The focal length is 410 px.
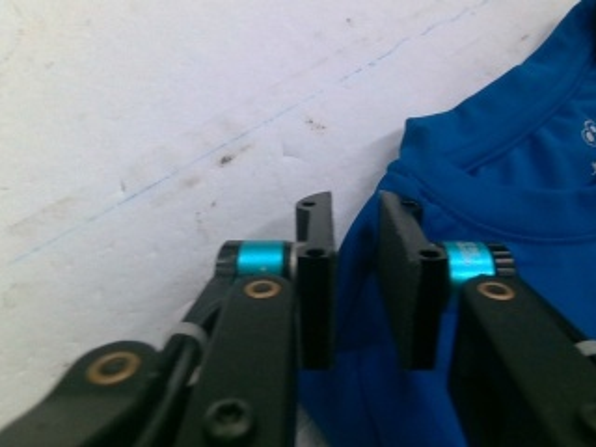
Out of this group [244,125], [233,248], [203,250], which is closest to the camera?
[233,248]

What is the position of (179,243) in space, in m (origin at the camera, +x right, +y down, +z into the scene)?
(-0.032, 0.005, 0.112)

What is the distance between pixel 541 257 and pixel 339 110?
0.263 ft

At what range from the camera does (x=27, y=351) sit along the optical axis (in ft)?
0.314

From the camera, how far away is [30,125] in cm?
12.3

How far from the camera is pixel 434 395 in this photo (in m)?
0.087

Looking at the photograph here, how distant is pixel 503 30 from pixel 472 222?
119 millimetres

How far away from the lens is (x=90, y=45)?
139 millimetres

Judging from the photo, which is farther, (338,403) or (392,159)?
(392,159)

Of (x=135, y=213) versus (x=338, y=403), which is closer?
(x=338, y=403)

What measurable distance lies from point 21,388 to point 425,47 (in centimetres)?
17.1

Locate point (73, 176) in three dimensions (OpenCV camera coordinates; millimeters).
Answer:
(-63, -13, 117)

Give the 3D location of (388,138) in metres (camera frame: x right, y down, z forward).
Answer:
(0.031, -0.029, 0.137)

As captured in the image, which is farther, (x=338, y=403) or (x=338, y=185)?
(x=338, y=185)

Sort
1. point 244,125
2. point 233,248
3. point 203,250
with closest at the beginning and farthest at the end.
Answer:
point 233,248
point 203,250
point 244,125

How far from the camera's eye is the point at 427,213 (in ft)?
0.342

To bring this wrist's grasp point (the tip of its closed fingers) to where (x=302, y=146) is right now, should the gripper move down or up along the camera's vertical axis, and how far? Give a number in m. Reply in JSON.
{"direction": "up", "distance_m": 0.027}

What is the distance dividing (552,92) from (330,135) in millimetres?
91

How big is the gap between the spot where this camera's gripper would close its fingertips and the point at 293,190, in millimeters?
25

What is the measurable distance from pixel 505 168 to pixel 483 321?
3.50 inches

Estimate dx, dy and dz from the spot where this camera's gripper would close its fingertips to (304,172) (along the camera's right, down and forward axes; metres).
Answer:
(-0.014, -0.018, 0.016)

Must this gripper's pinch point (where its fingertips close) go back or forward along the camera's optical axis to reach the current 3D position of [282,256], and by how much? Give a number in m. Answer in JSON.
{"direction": "back", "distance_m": 0.030}

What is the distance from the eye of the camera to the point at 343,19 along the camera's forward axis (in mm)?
162

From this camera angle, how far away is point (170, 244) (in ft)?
0.364

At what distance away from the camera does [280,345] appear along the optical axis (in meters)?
0.057

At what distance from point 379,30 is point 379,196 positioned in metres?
0.094

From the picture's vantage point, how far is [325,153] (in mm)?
131
